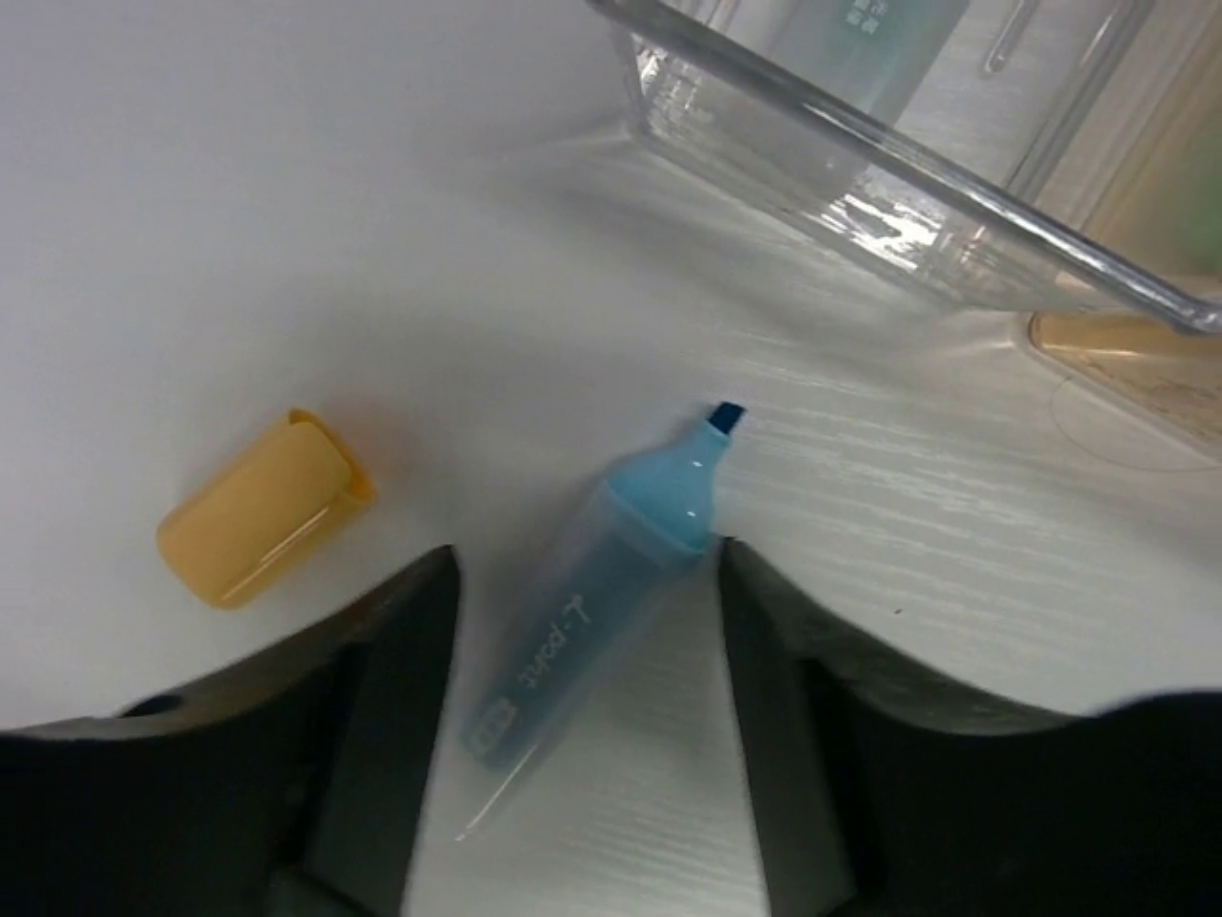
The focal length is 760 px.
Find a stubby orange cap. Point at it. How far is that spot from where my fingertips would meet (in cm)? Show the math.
Where the fingertips would meet: pixel (588, 561), depth: about 14.9 cm
Stubby orange cap: pixel (264, 509), depth: about 14.0 cm
Forward = object depth - fingertip depth = 14.0 - 14.9 = -0.9 cm
Right of the fingertips: about -6.0 cm
Down from the fingertips: about -1.1 cm
Straight-line distance = sqrt(forward^2 + right^2 + down^2) = sqrt((-0.9)^2 + (-6.0)^2 + (-1.1)^2) = 6.2 cm
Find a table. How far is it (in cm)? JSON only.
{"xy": [287, 230], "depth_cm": 14.6}
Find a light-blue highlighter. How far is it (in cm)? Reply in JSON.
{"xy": [583, 593], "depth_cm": 14.5}
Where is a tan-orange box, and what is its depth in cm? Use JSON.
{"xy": [1127, 344], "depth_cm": 13.1}
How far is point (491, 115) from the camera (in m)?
0.14
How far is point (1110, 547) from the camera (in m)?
0.15
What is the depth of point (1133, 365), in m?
0.13
